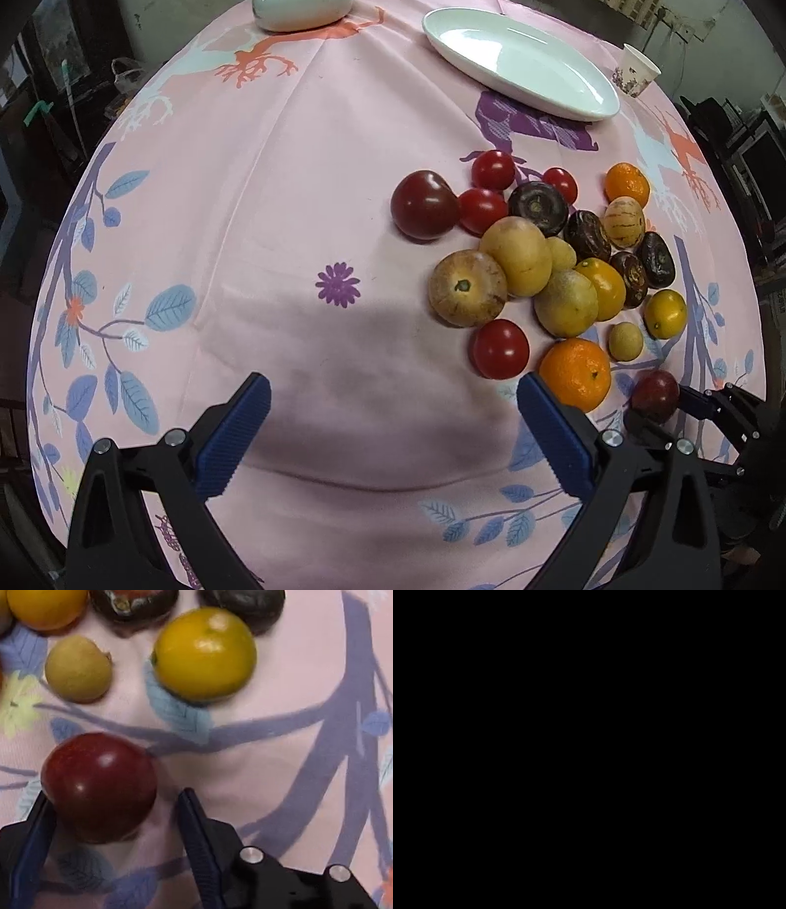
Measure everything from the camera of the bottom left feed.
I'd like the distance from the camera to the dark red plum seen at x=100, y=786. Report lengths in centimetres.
9.1 cm
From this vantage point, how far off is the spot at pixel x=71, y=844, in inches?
4.5 in
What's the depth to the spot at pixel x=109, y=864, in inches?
4.5 in
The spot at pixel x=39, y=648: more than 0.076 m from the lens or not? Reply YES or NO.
YES
